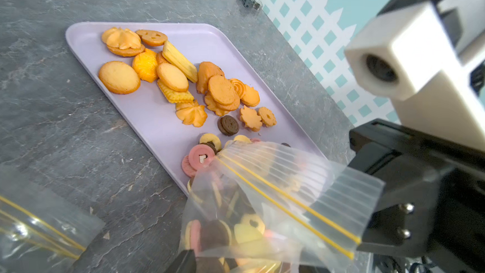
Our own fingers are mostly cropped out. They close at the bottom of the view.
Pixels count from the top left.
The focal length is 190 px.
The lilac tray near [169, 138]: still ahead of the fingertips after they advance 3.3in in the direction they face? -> yes
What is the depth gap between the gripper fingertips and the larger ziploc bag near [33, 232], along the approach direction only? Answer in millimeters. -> 32mm
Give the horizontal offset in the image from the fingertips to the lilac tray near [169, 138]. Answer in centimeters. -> 9.2cm to the left
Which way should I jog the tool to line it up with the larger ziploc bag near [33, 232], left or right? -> left
